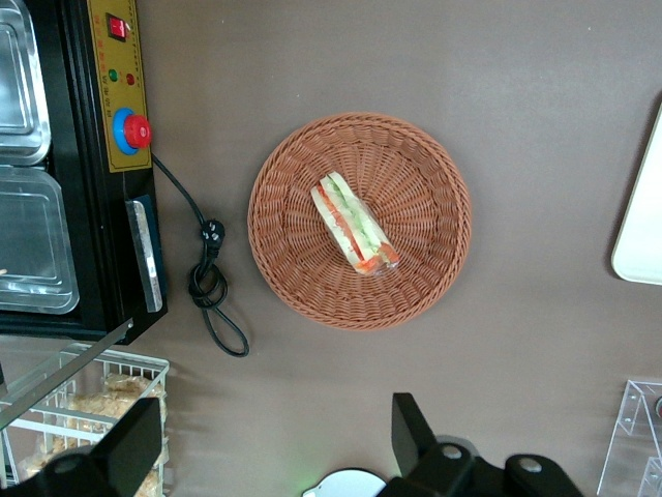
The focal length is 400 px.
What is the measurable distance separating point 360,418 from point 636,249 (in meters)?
0.484

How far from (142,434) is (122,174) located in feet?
1.510

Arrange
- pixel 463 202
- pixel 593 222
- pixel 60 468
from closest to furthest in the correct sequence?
1. pixel 60 468
2. pixel 463 202
3. pixel 593 222

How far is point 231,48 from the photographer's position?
1.762ft

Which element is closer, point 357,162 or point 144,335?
point 357,162

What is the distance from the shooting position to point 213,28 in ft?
1.747

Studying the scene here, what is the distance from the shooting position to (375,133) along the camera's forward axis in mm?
515

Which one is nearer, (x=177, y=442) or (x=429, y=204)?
(x=429, y=204)

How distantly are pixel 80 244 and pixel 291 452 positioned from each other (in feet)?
1.587

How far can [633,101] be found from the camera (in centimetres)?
50.5

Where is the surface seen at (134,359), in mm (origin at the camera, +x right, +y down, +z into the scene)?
(-334, 179, 672)

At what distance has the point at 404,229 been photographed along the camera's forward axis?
0.563 meters

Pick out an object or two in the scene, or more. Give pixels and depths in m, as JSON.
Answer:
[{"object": "basket", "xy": [300, 269], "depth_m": 0.592}, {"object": "sandwich", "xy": [355, 224], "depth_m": 0.484}]

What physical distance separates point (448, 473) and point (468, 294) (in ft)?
1.719

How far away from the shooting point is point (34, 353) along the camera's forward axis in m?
0.703

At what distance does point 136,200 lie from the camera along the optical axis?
1.723 ft

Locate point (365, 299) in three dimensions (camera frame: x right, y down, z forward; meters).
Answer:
(0.047, 0.068, 0.588)

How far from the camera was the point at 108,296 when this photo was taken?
0.500m
